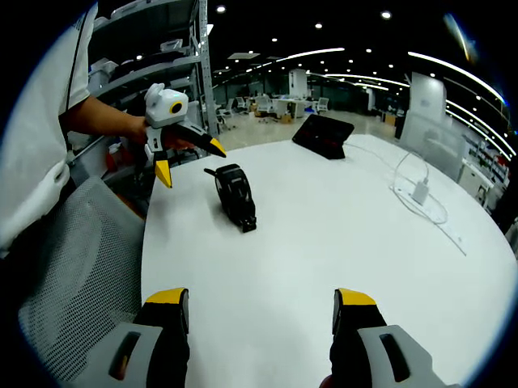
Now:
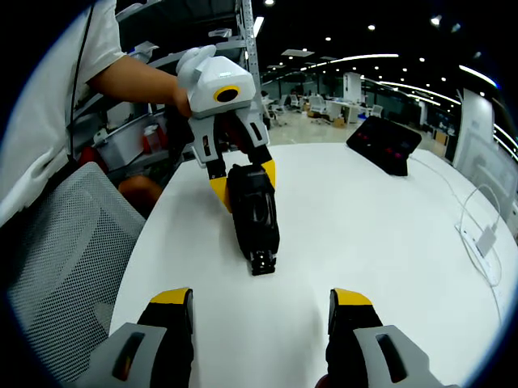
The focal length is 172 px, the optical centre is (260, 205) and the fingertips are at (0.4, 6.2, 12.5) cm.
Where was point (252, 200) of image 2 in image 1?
[237, 183]
